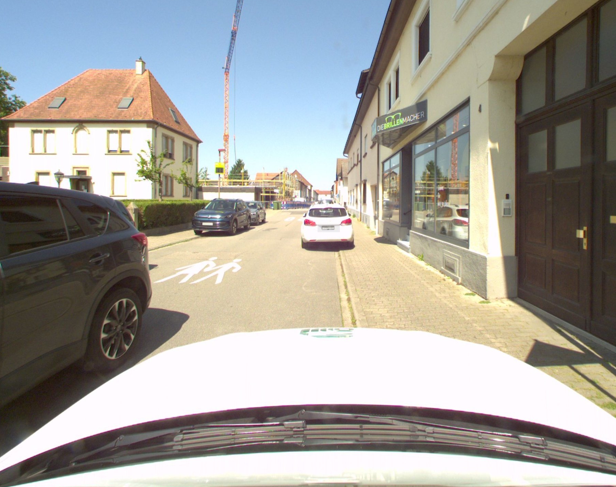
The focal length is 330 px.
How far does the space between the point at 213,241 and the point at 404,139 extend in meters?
8.01

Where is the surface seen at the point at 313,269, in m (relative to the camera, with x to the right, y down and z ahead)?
(0.15, 0.58, 7.94)

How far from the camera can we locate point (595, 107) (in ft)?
10.5

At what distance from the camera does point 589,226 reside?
3.47m

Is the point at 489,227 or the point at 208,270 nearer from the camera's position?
the point at 489,227

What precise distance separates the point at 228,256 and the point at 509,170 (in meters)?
7.20

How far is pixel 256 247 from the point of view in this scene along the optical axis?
37.4 ft

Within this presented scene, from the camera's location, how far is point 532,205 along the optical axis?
449 cm

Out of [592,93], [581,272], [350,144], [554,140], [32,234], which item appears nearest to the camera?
[32,234]

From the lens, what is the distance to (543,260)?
4.33m

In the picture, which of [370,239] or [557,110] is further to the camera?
[370,239]

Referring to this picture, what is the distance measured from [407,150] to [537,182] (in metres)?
6.68

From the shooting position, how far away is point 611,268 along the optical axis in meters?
3.26

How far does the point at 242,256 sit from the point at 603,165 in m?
8.05

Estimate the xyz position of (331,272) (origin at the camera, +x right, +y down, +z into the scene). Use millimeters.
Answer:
(570, 624, 7803)

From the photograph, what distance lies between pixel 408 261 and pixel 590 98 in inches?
210

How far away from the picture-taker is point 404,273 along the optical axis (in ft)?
22.9

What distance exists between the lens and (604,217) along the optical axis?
326 centimetres

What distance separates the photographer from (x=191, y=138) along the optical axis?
112 ft

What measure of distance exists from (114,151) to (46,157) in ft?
18.0

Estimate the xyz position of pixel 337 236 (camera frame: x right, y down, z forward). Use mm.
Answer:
(986, -248, 10594)

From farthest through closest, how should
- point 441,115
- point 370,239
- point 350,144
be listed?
point 350,144, point 370,239, point 441,115
